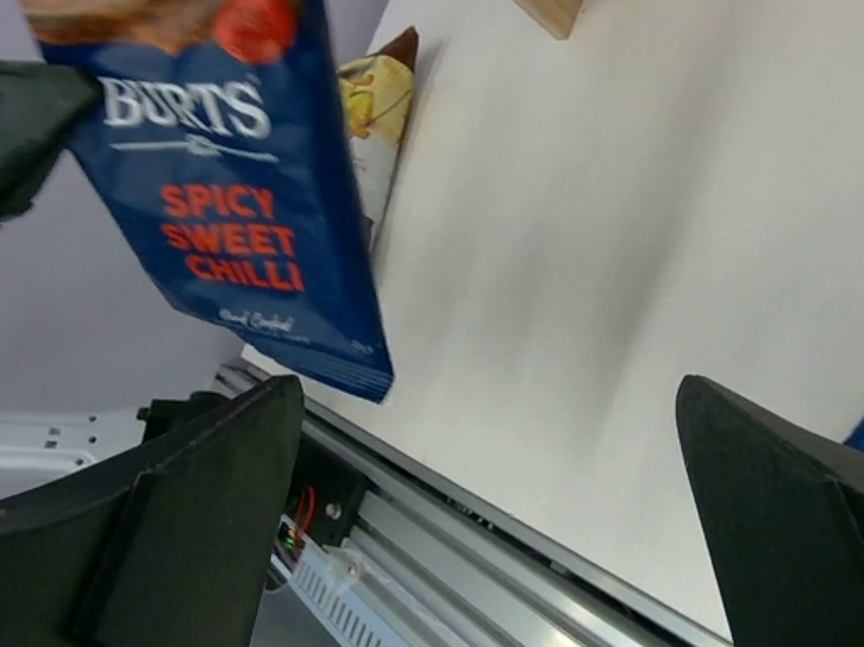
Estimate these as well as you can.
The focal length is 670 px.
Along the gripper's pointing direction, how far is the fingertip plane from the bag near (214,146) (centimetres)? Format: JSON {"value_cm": 12.4}
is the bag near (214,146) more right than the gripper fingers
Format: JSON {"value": false}
